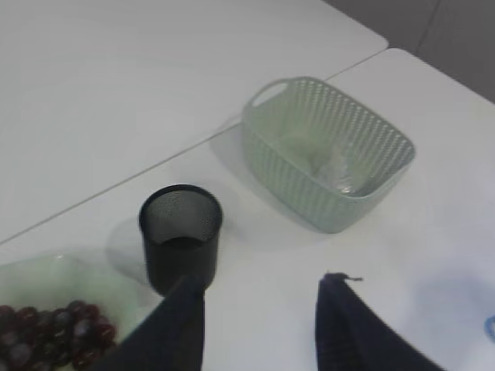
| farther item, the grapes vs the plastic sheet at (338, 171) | The plastic sheet |
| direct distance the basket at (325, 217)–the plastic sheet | 101 millimetres |
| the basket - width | 178 millimetres |
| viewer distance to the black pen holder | 528 millimetres |
